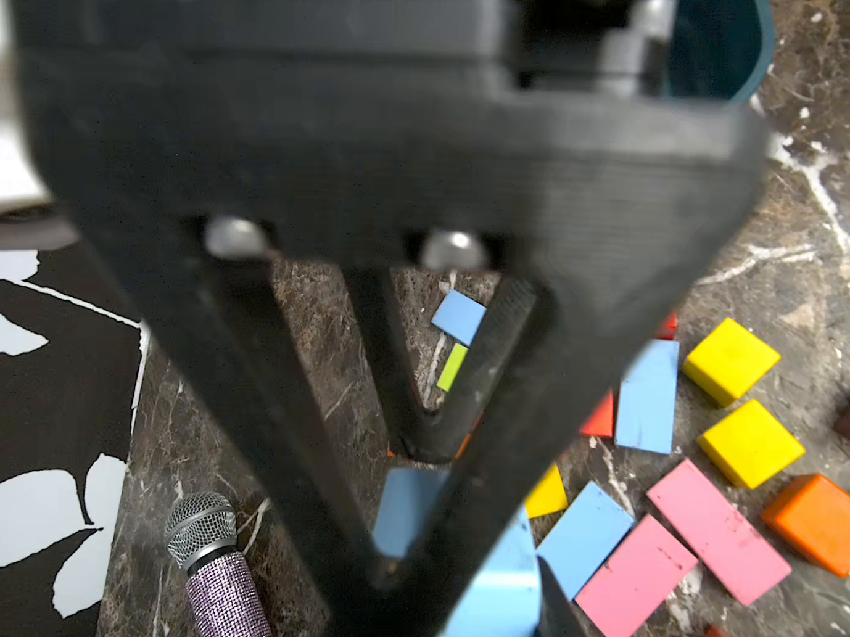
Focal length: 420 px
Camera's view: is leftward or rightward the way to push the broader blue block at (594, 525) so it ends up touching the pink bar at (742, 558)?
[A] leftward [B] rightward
[B] rightward
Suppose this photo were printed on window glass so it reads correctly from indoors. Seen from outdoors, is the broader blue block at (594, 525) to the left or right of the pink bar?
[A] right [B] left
[A] right
